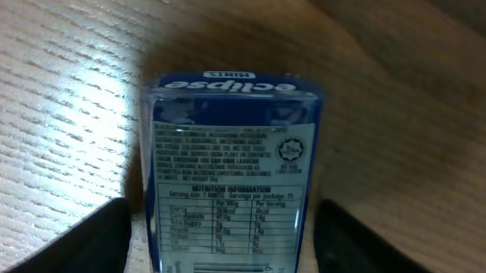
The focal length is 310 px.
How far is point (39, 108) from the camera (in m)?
0.088
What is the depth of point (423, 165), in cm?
9.4
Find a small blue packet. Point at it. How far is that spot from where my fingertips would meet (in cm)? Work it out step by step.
Where the fingertips would meet: pixel (216, 214), depth ~ 9.5 cm
Small blue packet: pixel (229, 124), depth ~ 6.7 cm
Forward = object depth - fingertip depth = 6.7 - 9.5 = -2.8 cm
Right of the fingertips ~ 0.3 cm
Down from the fingertips ~ -2.9 cm
Total distance = sqrt(forward**2 + right**2 + down**2) = sqrt((-2.8)**2 + 0.3**2 + (-2.9)**2) = 4.0 cm
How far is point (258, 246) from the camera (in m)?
0.077
